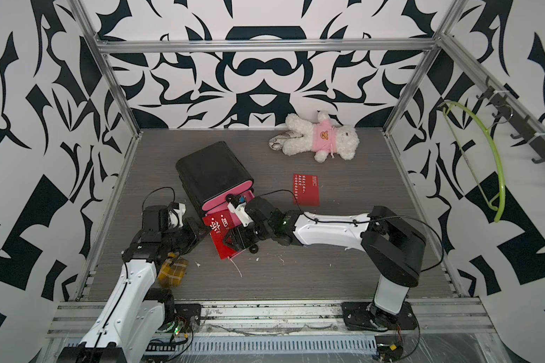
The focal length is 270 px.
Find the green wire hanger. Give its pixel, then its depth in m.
(493, 206), 0.701 m
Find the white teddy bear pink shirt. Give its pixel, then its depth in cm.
(326, 137), 109.3 cm
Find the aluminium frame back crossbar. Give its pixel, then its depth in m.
(102, 44), 0.930 m
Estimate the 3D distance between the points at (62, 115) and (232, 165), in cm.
53.5
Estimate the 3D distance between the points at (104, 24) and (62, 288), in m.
0.852
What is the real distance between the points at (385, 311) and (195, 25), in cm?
99.9
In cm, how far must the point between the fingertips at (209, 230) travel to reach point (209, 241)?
3.5
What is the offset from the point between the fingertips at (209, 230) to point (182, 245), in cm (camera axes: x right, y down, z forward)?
-5.7, 1.1, -10.7
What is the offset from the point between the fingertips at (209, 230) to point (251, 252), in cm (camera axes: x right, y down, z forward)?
13.0, 7.6, 1.7
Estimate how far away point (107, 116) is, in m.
1.052
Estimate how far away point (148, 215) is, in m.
0.650
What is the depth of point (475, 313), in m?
0.778
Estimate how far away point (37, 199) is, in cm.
69.3
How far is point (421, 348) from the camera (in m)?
0.713
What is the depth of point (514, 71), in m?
0.703
